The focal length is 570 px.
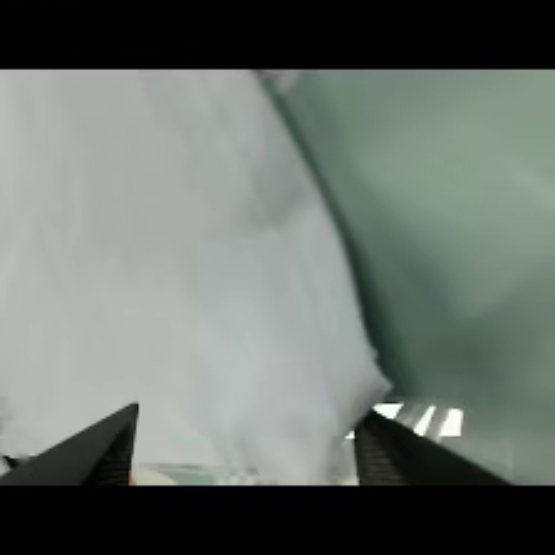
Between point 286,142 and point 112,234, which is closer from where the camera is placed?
point 286,142

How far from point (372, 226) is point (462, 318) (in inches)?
1.24

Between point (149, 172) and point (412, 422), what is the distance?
11.3 cm

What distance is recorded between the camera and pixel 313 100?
0.438 feet

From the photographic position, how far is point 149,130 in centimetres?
17.3

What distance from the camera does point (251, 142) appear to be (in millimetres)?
151

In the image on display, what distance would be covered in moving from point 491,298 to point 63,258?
0.181 m

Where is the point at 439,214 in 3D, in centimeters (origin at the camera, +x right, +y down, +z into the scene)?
(4.5, -2.1, 12.9)

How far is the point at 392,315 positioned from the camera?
153 mm

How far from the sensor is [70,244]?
239 mm

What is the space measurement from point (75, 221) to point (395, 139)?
0.471 ft

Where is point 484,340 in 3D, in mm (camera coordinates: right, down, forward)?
(60, 8, 139)

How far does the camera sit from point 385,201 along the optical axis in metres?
0.136

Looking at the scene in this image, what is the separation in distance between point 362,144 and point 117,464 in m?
0.113

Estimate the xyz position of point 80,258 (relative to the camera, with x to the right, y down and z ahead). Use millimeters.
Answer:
(-68, -21, 240)

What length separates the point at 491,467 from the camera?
15.8cm

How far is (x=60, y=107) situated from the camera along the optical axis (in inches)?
7.65

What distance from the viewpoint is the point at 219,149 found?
160 millimetres

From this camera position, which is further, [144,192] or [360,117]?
[144,192]
